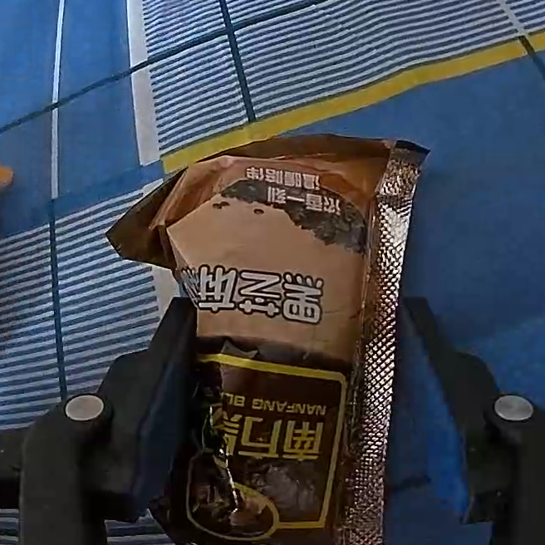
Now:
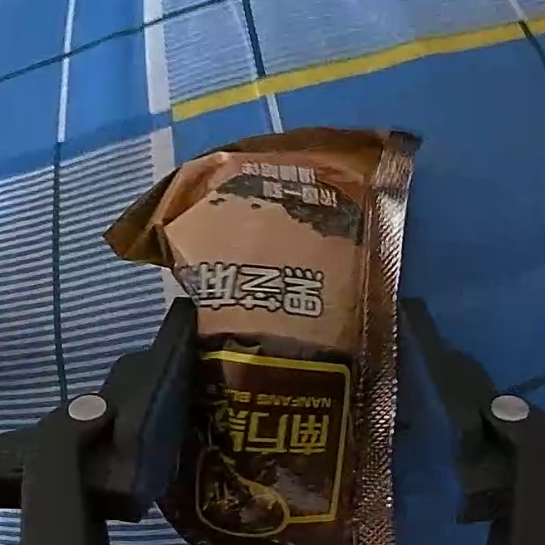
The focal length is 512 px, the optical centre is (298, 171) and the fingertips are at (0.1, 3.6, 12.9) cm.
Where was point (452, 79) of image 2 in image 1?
[452, 105]
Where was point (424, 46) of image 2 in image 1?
[420, 73]
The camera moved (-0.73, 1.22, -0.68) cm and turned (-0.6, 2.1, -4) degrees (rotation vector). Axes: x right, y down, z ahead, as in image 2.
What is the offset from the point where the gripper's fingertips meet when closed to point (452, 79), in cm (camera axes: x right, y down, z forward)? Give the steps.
Match in image 1: (452, 105)
Lens distortion: too large to triangulate
Depth by eye ~ 15.9 cm
Right of the camera ~ 5.0 cm
Down from the camera ~ -3.0 cm
Offset = (right, down, depth) - fingertips = (5.0, -3.0, 15.9) - (0.1, 3.6, 12.9) = (4.9, -6.6, 3.0) cm
If I closed now, would that point be between the fingertips? no
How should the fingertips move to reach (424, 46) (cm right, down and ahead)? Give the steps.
Match in image 1: (420, 73)
Lens distortion: too large to triangulate
Depth by eye ~ 16.6 cm
Right of the camera ~ 4.3 cm
Down from the camera ~ -4.2 cm
Offset = (right, down, depth) - fingertips = (4.3, -4.2, 16.6) - (0.1, 3.6, 12.9) = (4.2, -7.8, 3.7) cm
If I closed now, would that point be between the fingertips? no
